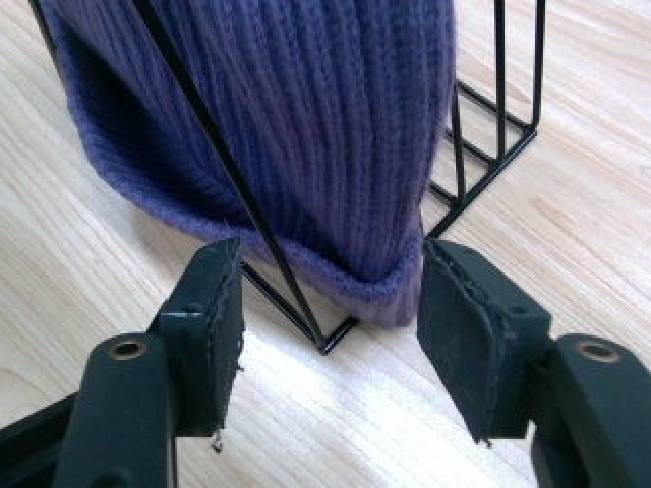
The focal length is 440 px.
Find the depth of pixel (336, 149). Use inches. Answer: 4.1 inches
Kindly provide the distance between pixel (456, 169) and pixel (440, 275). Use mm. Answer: 122 millimetres
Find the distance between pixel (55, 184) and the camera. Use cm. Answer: 20.9 centimetres
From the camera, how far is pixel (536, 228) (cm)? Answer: 21.3 centimetres
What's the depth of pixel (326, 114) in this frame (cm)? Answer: 9.7 centimetres
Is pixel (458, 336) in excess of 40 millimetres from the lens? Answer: yep
